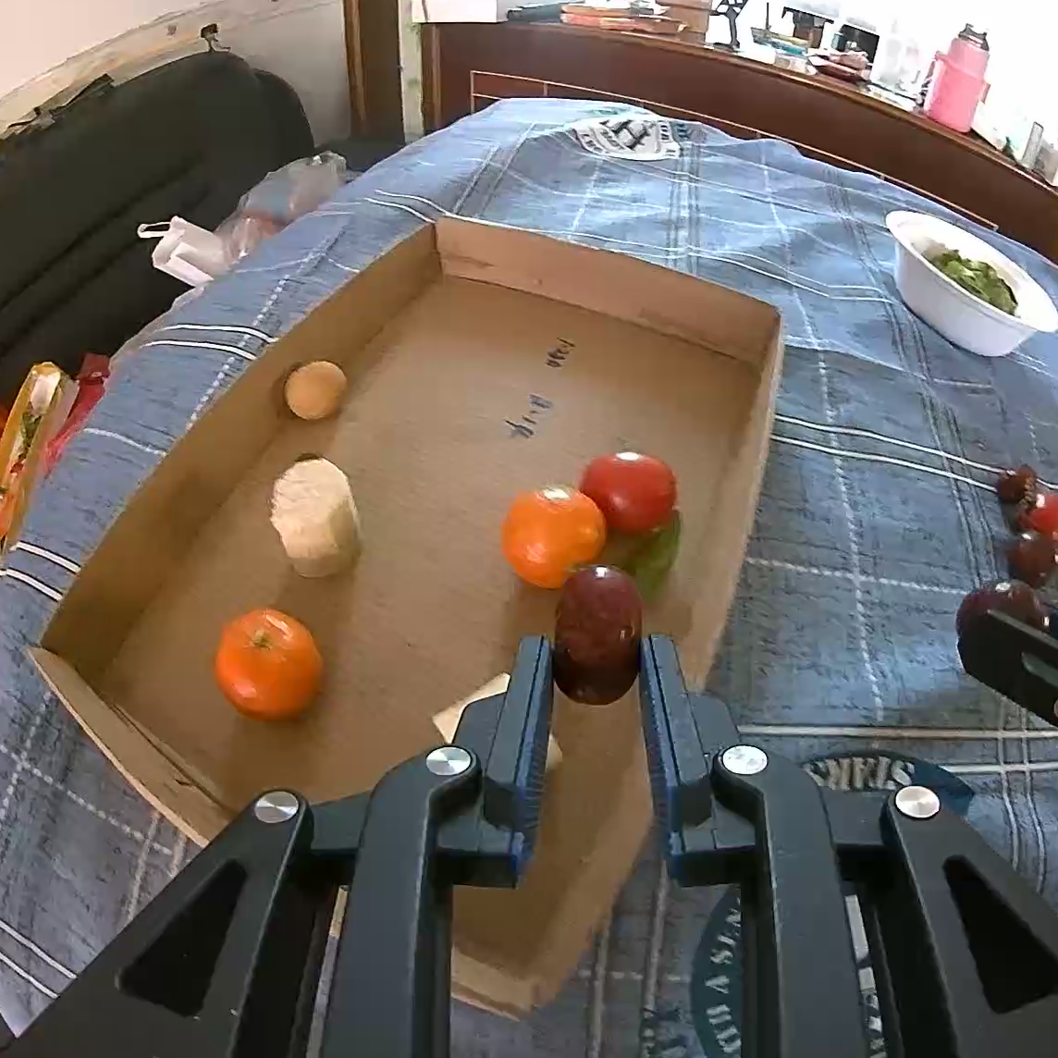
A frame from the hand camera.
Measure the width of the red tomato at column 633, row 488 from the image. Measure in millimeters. 33
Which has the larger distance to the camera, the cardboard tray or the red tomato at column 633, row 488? cardboard tray
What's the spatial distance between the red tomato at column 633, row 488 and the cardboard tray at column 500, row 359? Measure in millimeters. 114
